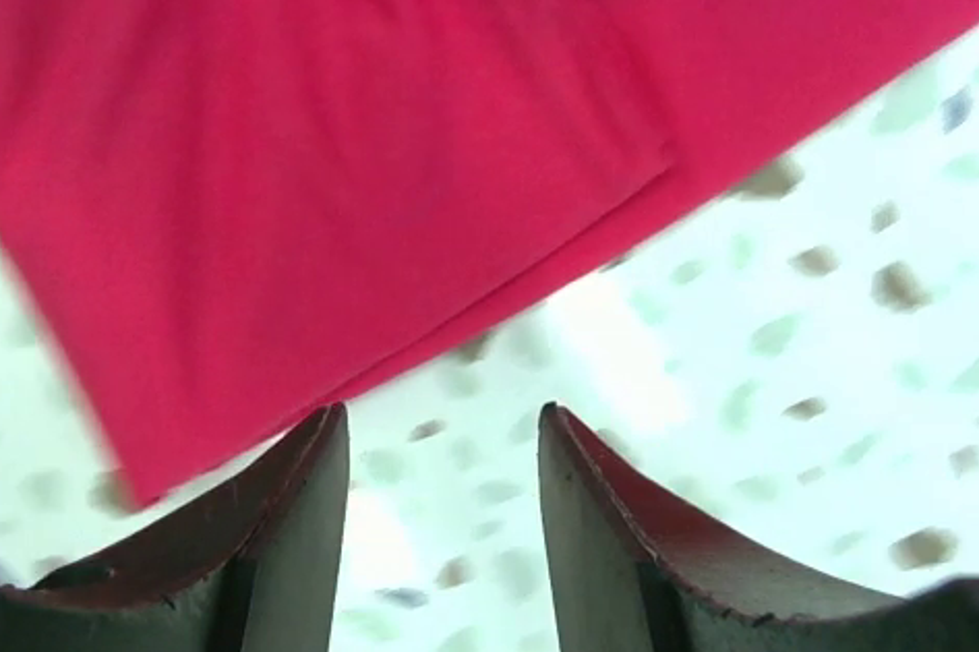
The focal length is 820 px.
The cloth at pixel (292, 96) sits 12.6 cm from the gripper's fingertips.
